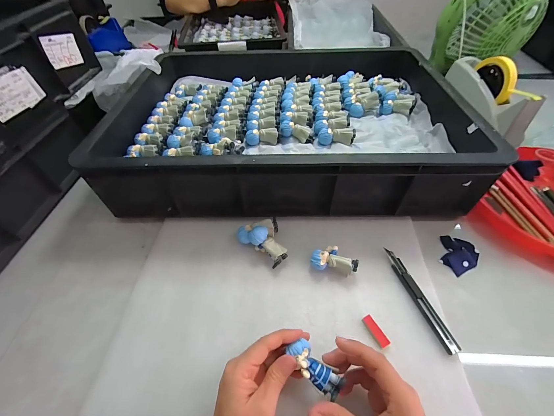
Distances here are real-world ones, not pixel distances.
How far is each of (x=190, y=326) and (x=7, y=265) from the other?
312 millimetres

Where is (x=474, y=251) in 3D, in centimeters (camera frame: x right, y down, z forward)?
(29.1, 6.4, 36.9)

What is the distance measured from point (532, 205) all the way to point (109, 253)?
0.683m

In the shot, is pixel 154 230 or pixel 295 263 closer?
pixel 295 263

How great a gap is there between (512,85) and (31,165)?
0.884 m

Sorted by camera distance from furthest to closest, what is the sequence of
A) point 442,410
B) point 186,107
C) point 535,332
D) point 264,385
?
point 186,107
point 535,332
point 442,410
point 264,385

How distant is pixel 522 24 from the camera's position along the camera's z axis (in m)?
0.560

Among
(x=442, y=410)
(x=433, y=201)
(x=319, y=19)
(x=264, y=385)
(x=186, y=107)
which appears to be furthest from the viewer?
(x=319, y=19)

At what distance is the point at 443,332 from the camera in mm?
293

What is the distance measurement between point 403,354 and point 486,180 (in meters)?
0.266

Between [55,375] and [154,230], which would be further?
[154,230]

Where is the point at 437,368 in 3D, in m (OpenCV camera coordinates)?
(0.179, 0.179, 0.279)

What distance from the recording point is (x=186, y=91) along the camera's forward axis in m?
0.570

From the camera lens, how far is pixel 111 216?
42.2 centimetres

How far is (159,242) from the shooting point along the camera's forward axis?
390 mm

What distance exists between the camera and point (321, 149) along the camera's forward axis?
1.447 feet

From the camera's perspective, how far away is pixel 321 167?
33.6cm

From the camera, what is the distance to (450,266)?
355mm

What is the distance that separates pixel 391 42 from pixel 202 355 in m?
0.873

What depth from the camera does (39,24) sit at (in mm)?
382

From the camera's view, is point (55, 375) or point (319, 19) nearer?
point (55, 375)

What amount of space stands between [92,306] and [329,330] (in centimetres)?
31.0

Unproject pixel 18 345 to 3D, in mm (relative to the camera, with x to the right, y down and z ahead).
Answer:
(-310, 165, 300)
